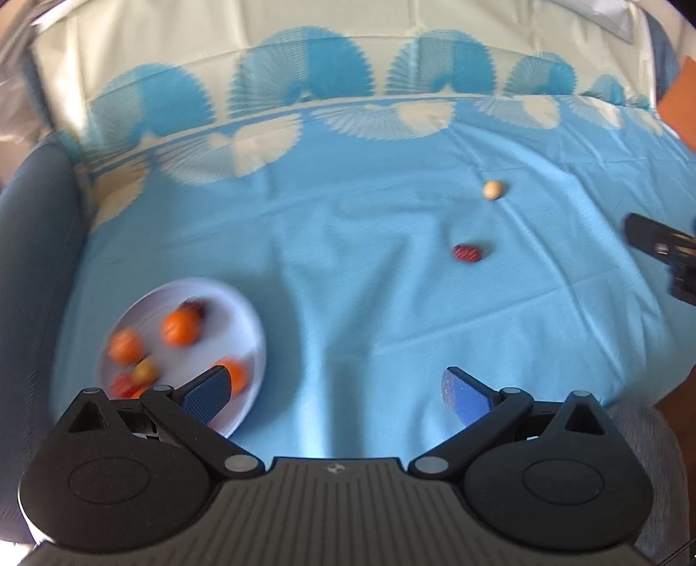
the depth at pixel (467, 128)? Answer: Approximately 496 mm.
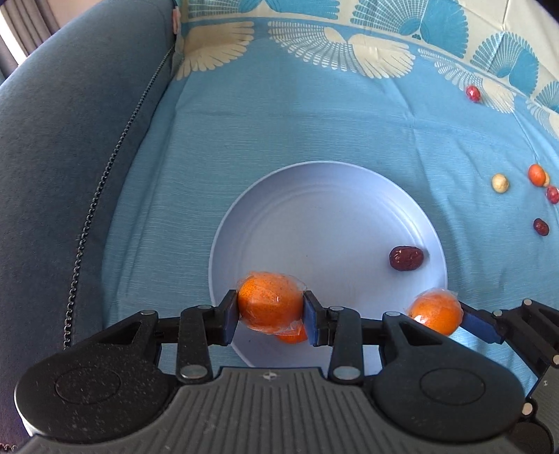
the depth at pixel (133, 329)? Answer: Approximately 81 mm.
